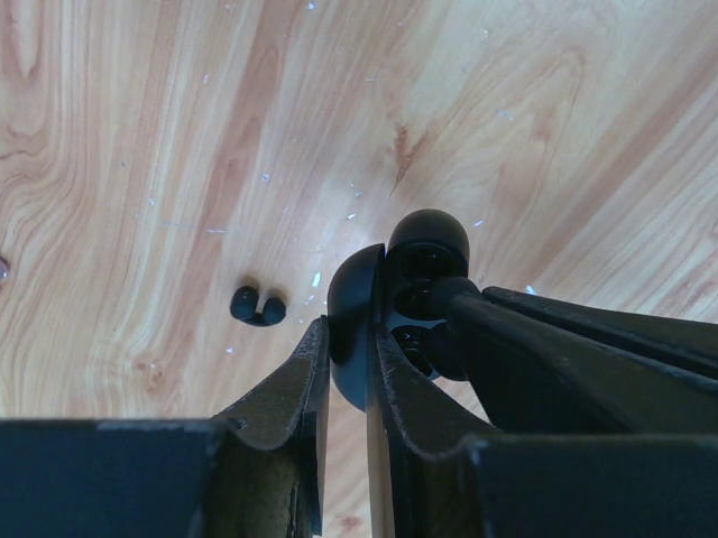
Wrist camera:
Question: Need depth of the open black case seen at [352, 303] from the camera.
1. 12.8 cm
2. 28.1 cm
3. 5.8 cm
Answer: 1.

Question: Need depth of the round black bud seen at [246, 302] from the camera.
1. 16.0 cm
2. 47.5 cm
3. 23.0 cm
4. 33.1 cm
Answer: 3.

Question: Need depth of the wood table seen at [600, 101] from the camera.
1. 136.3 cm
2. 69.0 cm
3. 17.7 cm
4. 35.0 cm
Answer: 3.

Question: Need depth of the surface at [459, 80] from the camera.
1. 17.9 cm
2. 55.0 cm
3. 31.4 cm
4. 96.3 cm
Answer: 1.

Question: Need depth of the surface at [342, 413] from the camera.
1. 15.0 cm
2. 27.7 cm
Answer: 2.

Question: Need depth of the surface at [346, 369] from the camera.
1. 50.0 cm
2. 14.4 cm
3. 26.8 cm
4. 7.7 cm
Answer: 2.

